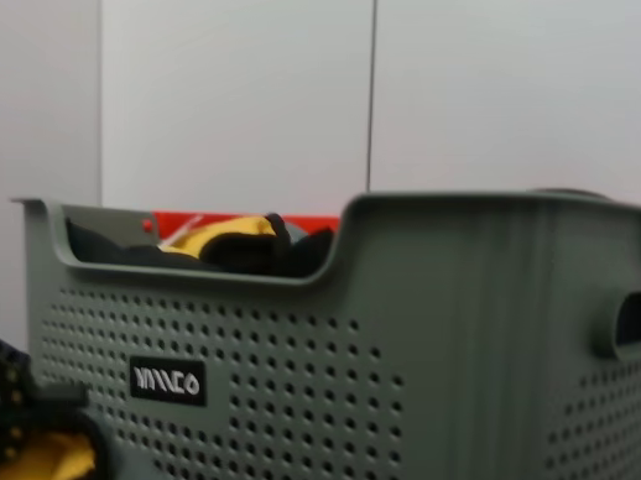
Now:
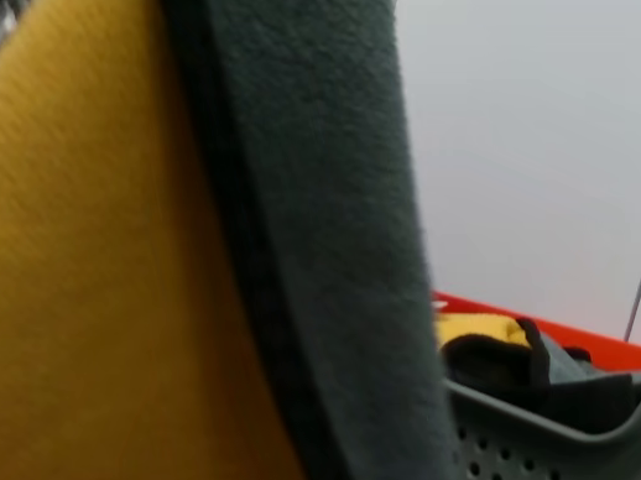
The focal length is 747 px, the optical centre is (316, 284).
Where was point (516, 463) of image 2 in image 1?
[265, 319]
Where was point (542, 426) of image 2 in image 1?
[274, 282]
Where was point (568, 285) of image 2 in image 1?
[314, 181]
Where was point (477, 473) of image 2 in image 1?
[239, 337]
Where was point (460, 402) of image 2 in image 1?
[213, 285]
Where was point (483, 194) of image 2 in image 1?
[227, 116]
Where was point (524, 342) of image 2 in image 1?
[270, 231]
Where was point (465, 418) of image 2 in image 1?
[221, 298]
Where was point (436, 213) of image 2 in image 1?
[190, 143]
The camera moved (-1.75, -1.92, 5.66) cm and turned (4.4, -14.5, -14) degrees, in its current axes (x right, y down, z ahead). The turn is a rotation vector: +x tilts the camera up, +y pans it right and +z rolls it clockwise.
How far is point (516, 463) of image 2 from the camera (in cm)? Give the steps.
In image 1: (265, 319)
Lens distortion: small
With the camera's turn undone = (265, 319) rotated by (-4.4, 14.5, 14) degrees = (440, 387)
Disparity in x = 440 − 516 = -76 px
Pixels from centre = 440 − 316 = 124 px
Depth = (focal length × move right − pixels from centre × move ahead) ÷ disparity = (747 × (-1.75) − 124 × 5.66) ÷ (-76) = (-1307.25 − 701.84) ÷ (-76) = -2009.09 ÷ (-76) = 26.4 cm
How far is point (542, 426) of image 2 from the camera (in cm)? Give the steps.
In image 1: (274, 282)
Lens distortion: small
With the camera's turn undone = (274, 282) rotated by (-4.4, 14.5, 14) degrees = (458, 353)
Disparity in x = 458 − 542 = -84 px
Pixels from centre = 458 − 316 = 142 px
Depth = (focal length × move right − pixels from centre × move ahead) ÷ disparity = (747 × (-1.75) − 142 × 5.66) ÷ (-84) = (-1307.25 − 803.72) ÷ (-84) = -2110.97 ÷ (-84) = 25.1 cm
